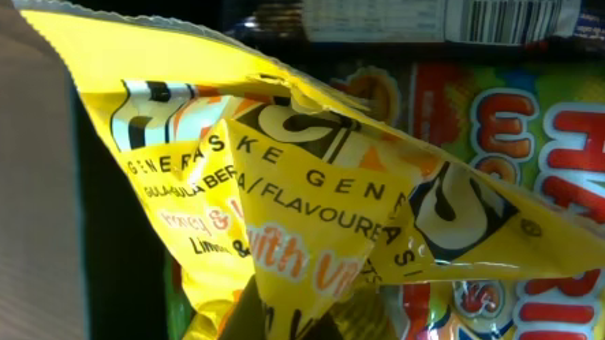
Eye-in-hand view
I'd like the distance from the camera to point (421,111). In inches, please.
5.4 inches

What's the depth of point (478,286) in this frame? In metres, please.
0.138 metres

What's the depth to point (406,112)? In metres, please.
0.139 metres

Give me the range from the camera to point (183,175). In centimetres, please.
10.1 centimetres

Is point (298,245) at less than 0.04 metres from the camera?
No

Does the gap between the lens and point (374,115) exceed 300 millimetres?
No

